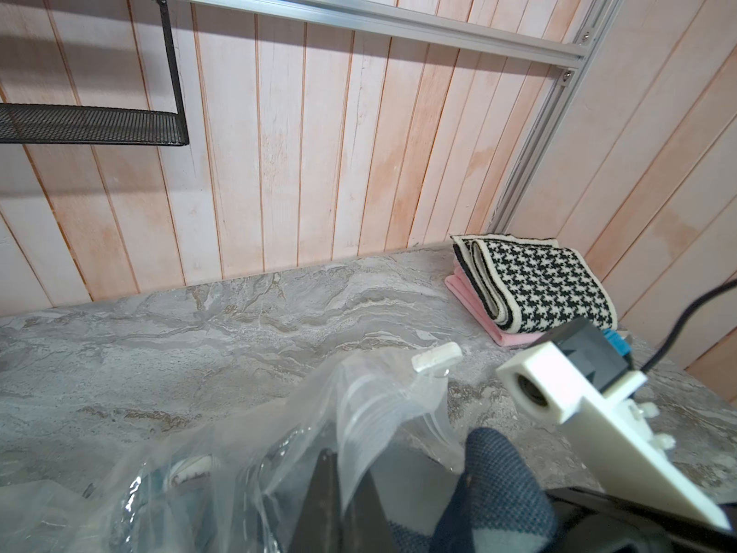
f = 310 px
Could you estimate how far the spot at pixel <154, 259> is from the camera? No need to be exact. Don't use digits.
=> Forty-seven centimetres.
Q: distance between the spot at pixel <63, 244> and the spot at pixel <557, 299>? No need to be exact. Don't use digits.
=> Seventy-four centimetres.
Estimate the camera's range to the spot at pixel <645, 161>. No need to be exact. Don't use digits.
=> Sixty-one centimetres.
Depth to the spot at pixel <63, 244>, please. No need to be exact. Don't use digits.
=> Thirty-nine centimetres.
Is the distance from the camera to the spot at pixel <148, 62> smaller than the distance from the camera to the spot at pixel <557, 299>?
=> Yes.
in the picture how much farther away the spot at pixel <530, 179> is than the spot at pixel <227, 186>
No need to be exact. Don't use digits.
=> Thirty-one centimetres.
